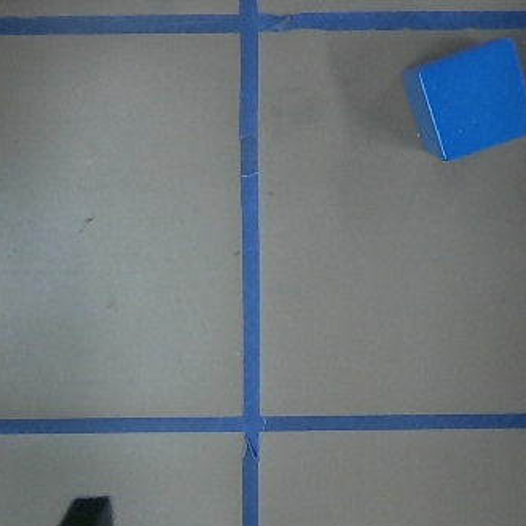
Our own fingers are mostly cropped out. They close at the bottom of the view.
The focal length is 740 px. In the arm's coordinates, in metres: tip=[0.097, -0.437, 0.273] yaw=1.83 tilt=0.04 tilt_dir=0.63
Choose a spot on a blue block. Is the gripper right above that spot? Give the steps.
Blue block: at (469, 98)
Spot straight below the gripper: (292, 269)
Error right in the image ~ 0.088 m
Error up in the image ~ 0.095 m
Image right, in the arm's axes = (cos(yaw), sin(yaw)) = (cos(1.83), sin(1.83)) = (-0.256, 0.967)
Image up, in the arm's axes = (-sin(yaw), cos(yaw)) = (-0.967, -0.256)
Move = error right * image right + error up * image up = 0.088 * (-0.256, 0.967) + 0.095 * (-0.967, -0.256) = (-0.114, 0.061) m
Target = tip + move = (0.097, -0.437) + (-0.114, 0.061) = (-0.017, -0.376) m
Length of the move = sqrt((-0.114)**2 + 0.061**2) = 0.129 m
Lined up (within 0.02 m)? 0.129 >= 0.02, so no
